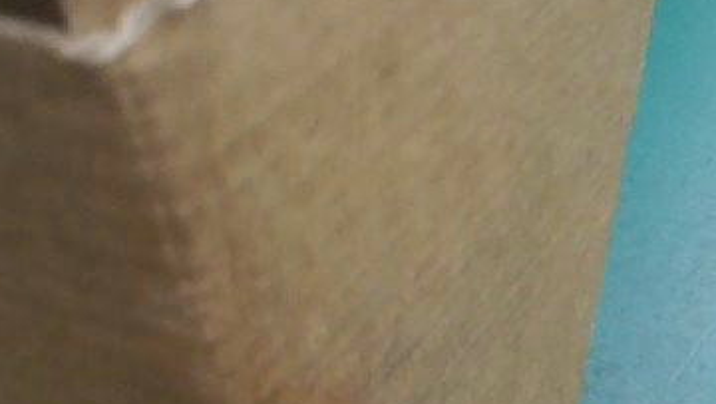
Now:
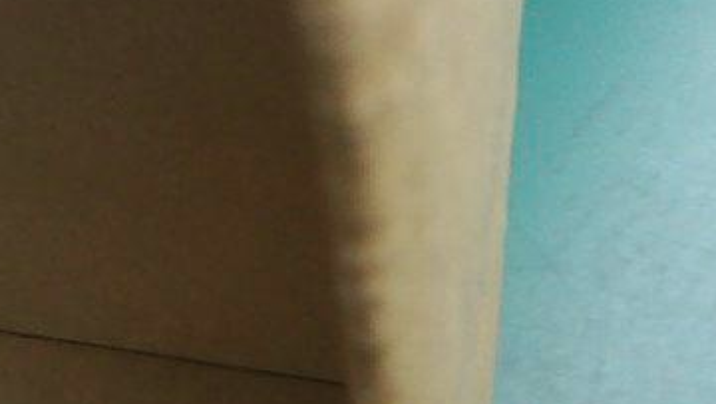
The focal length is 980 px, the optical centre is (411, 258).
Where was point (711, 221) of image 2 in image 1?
[688, 198]
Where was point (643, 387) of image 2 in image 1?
[625, 341]
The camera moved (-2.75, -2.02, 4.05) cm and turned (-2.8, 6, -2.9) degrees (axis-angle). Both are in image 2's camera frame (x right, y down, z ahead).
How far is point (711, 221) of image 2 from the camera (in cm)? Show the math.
Same point in image 1: (688, 198)
Lens distortion: small
With the camera's turn undone = (688, 198) rotated by (2.8, -6, 2.9) degrees = (585, 163)
Disparity in x = 585 − 711 = -126 px
Pixels from centre = 585 − 411 = 174 px
Depth = (focal length × move right − pixels from centre × move ahead) / disparity = (980 × (-2.75) − 174 × 4.05) / (-126) = (-2695 − 704.7) / (-126) = -3399.7 / (-126) = 27.0 cm
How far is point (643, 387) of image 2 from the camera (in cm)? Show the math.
Same point in image 1: (625, 341)
Lens distortion: small
With the camera's turn undone = (625, 341) rotated by (2.8, -6, 2.9) degrees = (516, 300)
Disparity in x = 516 − 643 = -127 px
Pixels from centre = 516 − 411 = 105 px
Depth = (focal length × move right − pixels from centre × move ahead) / disparity = (980 × (-2.75) − 105 × 4.05) / (-127) = (-2695 − 425.25) / (-127) = -3120.25 / (-127) = 24.6 cm
